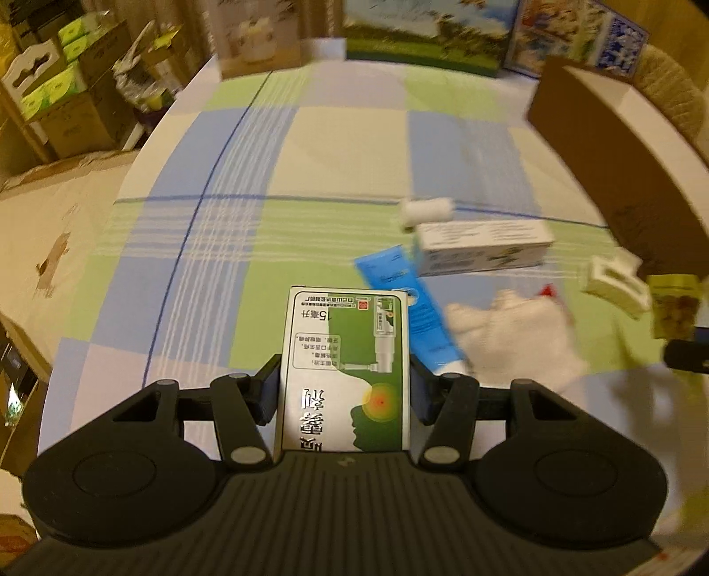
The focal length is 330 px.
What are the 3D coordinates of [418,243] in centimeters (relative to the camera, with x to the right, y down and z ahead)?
(5.5, -2.9, 24.7)

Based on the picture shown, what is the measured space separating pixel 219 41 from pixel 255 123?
0.586ft

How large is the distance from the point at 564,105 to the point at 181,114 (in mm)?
523

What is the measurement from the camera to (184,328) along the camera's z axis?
242 millimetres

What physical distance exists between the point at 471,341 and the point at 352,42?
1.613 ft

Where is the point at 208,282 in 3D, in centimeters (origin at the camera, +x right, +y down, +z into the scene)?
(-11.7, 0.2, 26.4)

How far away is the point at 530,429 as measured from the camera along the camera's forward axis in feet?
0.21

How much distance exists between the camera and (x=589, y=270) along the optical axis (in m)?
0.27

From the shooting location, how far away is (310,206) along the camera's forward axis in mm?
305

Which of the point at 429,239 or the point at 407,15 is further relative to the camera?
the point at 407,15

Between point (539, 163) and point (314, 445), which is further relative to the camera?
point (539, 163)

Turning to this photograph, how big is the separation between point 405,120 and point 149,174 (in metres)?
0.32

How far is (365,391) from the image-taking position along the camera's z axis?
12.4 centimetres

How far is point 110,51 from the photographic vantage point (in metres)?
0.64

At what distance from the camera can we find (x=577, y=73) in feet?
1.05

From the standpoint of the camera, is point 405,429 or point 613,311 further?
point 613,311

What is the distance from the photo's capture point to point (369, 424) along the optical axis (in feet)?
0.39
